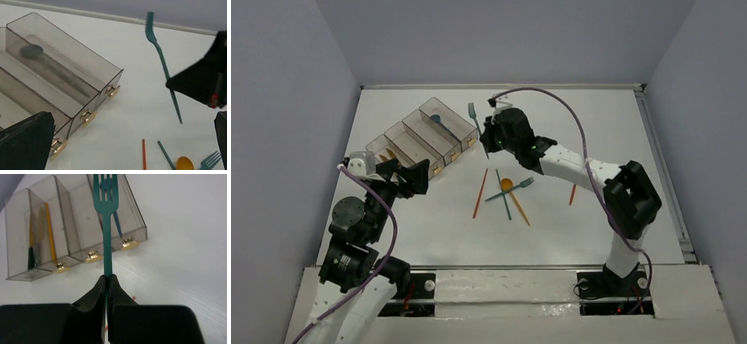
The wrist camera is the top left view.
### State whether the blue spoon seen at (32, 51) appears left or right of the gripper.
The answer is left.

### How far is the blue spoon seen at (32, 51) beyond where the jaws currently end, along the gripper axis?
About 0.295 meters, forward only.

